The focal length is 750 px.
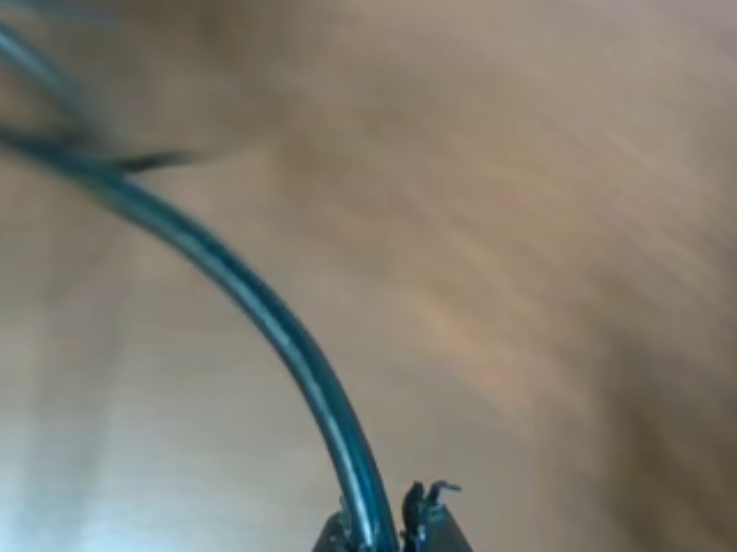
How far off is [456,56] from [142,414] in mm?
177

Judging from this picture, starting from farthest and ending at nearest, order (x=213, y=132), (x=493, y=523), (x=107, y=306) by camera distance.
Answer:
1. (x=213, y=132)
2. (x=107, y=306)
3. (x=493, y=523)

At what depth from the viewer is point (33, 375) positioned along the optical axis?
0.249 m

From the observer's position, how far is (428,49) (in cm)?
29.6

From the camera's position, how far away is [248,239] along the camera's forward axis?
0.875ft

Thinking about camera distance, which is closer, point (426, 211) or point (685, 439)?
point (685, 439)

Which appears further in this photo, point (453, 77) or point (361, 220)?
point (453, 77)

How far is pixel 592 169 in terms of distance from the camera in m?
0.276

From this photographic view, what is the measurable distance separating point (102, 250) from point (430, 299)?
0.383 ft

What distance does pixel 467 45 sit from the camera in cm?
29.7

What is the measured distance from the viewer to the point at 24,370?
25.0 centimetres

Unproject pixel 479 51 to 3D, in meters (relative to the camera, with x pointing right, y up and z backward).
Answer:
(0.043, 0.087, -0.295)

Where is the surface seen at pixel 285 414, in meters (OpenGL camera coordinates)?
(-0.027, -0.045, -0.244)

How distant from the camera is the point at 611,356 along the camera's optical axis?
0.251 metres

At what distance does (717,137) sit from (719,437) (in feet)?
0.372

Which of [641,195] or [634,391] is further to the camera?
[641,195]

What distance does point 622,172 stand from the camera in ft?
0.906

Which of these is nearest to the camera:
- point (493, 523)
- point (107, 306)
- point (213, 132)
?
point (493, 523)

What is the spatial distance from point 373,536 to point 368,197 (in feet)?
0.630

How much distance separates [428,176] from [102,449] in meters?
0.146

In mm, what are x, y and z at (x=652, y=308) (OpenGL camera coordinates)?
(98, -11, -257)

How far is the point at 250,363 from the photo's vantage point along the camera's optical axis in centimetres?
25.0

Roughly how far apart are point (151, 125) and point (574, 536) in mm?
208
